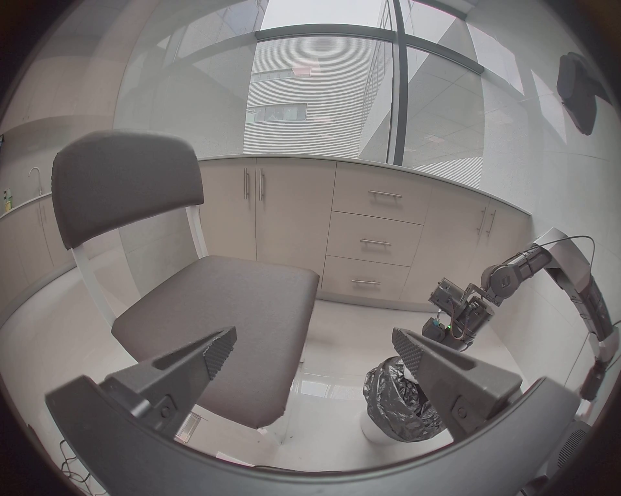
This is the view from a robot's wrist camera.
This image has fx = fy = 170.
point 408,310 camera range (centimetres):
93.7
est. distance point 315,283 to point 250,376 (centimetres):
27.2
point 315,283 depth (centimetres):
42.0
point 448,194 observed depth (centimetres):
61.9
